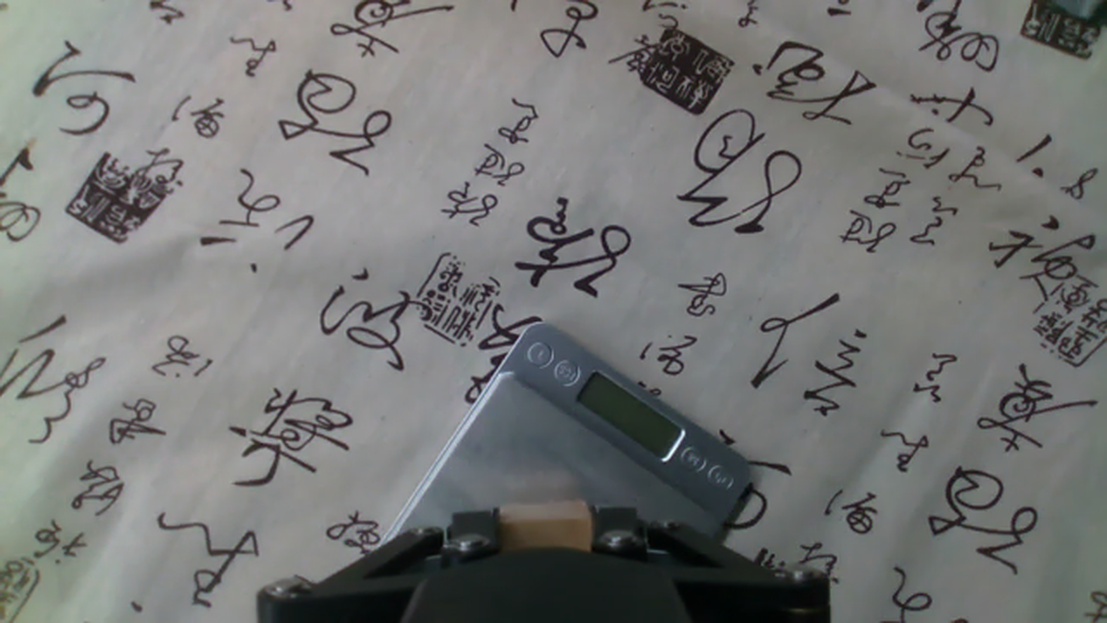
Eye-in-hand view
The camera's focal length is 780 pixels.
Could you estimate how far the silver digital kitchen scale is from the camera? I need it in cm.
about 30.2 cm
